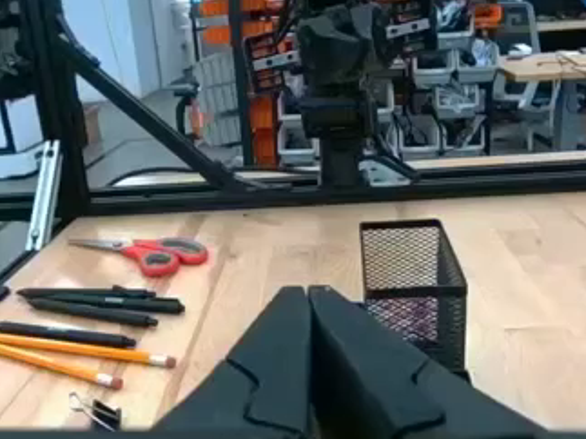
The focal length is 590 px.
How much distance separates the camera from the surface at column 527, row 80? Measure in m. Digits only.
2.283
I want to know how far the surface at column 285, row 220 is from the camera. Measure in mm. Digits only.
713
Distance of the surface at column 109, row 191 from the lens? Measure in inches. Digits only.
31.9
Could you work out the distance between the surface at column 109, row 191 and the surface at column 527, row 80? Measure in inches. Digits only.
75.9
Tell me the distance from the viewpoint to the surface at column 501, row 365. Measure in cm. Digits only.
41.6
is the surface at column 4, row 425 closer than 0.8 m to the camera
Yes.
